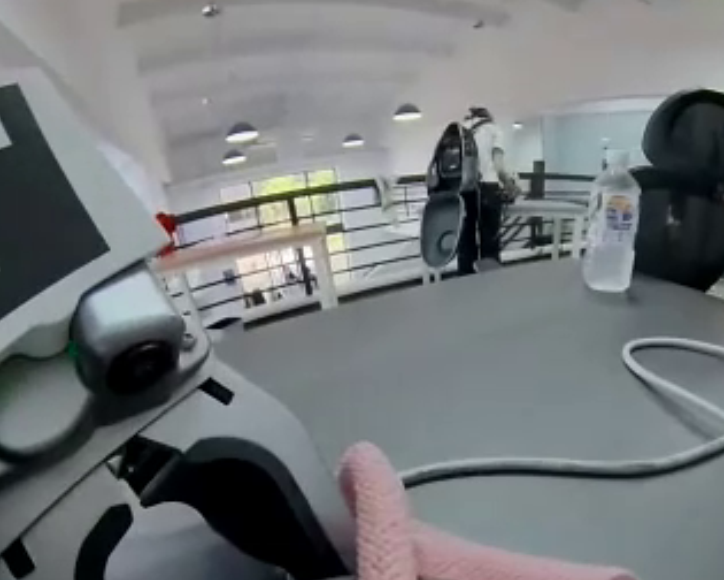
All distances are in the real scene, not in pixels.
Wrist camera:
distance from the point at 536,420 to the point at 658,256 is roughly 61.4cm
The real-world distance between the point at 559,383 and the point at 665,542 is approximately 15.4cm.
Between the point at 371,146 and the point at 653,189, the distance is 497.4cm.
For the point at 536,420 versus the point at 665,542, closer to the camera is the point at 665,542.
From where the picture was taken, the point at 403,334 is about 37.9cm away.
